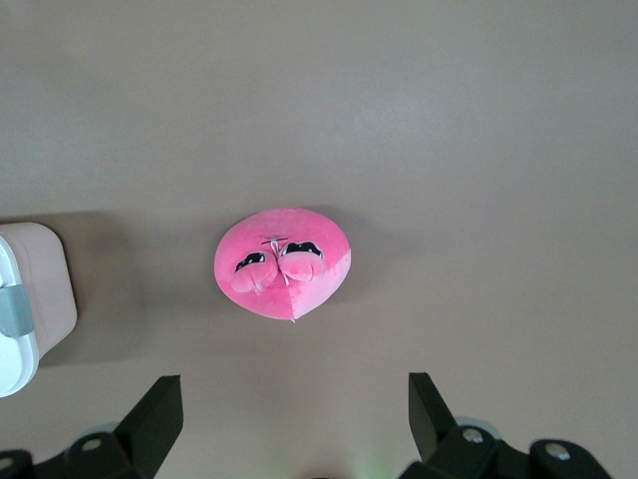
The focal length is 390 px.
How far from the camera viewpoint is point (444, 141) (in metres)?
0.577

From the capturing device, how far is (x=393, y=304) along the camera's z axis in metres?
0.628

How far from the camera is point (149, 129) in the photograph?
22.77 inches

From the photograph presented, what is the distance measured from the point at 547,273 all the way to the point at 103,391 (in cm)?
77.4

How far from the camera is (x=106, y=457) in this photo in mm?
99

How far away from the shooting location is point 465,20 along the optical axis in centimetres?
54.3

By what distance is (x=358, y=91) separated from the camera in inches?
22.22

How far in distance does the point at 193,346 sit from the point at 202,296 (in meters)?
0.091

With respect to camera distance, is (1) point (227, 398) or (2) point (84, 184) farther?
(1) point (227, 398)

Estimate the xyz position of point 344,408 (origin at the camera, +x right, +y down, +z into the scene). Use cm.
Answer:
(4.0, 29.1, 66.7)

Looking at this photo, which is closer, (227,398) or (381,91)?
(381,91)

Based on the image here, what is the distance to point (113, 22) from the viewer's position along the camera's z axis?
550mm

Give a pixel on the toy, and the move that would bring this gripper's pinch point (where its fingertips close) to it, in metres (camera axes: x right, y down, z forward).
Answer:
[284,263], offset (-0.030, -0.034, 0.269)

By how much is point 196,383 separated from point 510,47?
72.3cm

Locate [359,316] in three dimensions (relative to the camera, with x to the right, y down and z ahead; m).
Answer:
(0.062, 0.124, 0.633)

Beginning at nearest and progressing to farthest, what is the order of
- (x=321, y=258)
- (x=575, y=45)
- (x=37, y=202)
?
(x=321, y=258), (x=575, y=45), (x=37, y=202)

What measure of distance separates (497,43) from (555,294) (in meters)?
0.399

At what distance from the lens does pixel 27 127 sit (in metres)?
0.579
